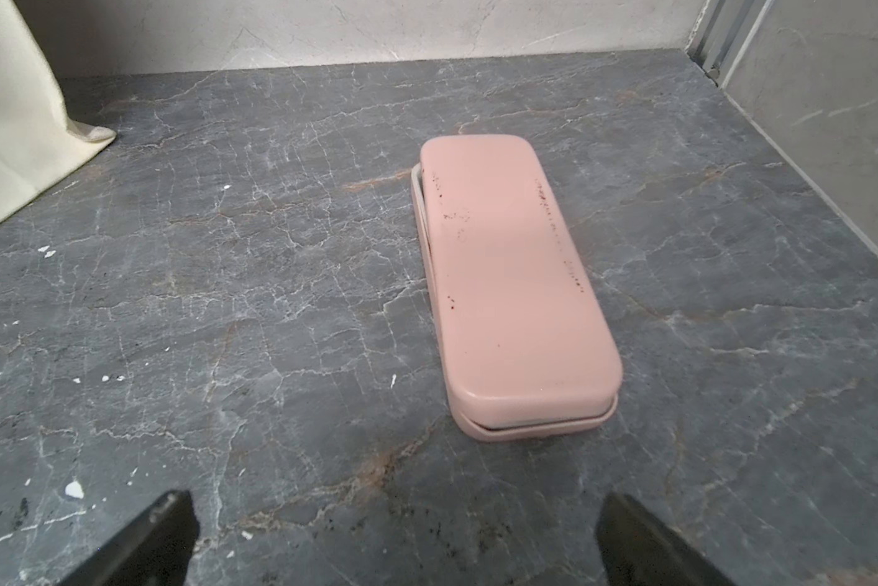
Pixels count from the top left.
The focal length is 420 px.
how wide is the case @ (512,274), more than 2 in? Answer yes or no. yes
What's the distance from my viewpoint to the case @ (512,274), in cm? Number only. 19.2
